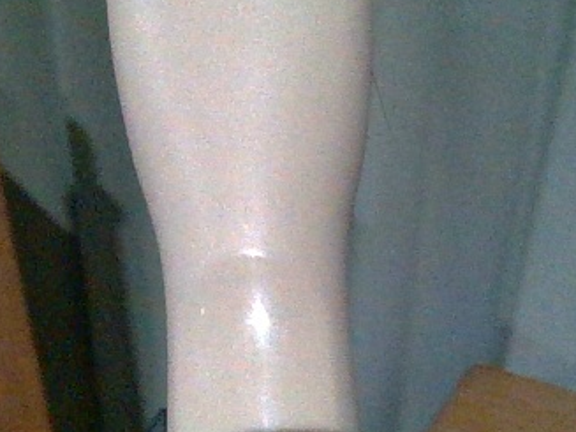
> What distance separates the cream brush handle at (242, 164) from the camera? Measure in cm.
8.4cm
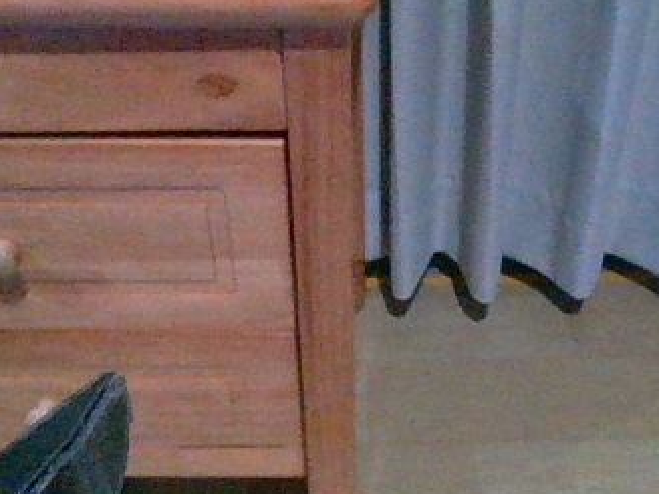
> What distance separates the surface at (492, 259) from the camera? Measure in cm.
92.1cm
